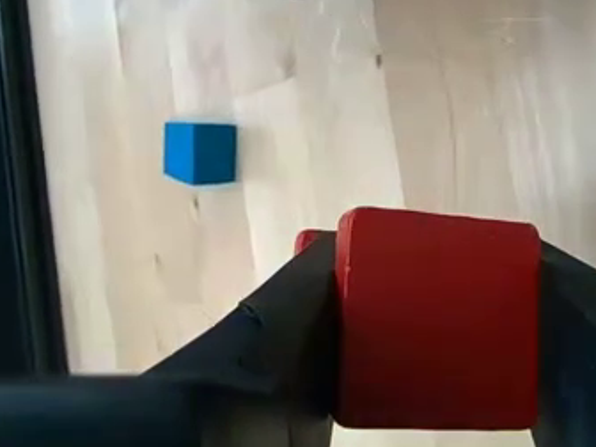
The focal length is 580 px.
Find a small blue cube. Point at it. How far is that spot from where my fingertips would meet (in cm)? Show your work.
Where the fingertips would meet: at (414, 269), depth ≈ 11.0 cm
Small blue cube: at (201, 144), depth ≈ 27.5 cm
Forward = object depth − fingertip depth = 27.5 − 11.0 = 16.5 cm
Right of the fingertips ≈ -8.7 cm
Down from the fingertips ≈ -3.1 cm
Distance = √(forward² + right² + down²) = √(16.5² + (-8.7)² + (-3.1)²) = 18.9 cm
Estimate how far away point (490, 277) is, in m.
0.081
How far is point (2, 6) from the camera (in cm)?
41.1
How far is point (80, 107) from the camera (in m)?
0.379
